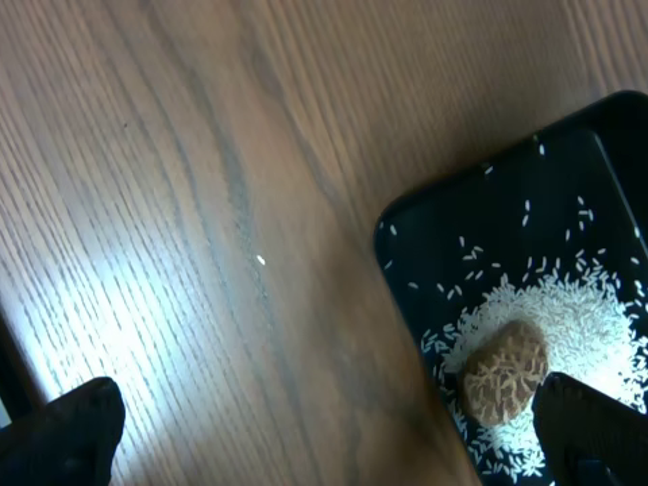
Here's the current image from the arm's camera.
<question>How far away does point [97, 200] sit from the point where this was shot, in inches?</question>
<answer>10 inches</answer>
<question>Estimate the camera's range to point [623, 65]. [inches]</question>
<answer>11 inches</answer>
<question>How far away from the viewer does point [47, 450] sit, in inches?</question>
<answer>3 inches</answer>
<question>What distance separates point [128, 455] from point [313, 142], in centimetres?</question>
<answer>21 centimetres</answer>
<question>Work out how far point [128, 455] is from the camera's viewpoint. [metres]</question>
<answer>0.25 metres</answer>
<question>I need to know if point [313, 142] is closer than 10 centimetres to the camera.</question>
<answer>nope</answer>
